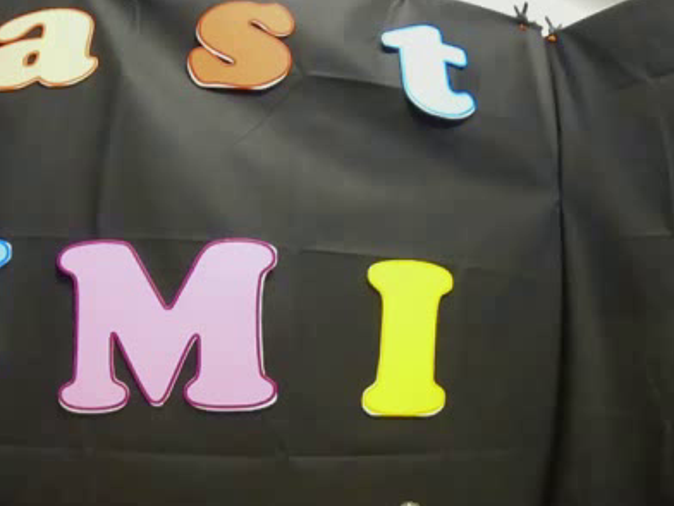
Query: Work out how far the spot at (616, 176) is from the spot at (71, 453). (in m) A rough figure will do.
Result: 1.24
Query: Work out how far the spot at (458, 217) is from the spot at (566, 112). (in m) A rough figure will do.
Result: 0.49
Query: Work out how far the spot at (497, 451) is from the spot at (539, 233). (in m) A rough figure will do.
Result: 0.55
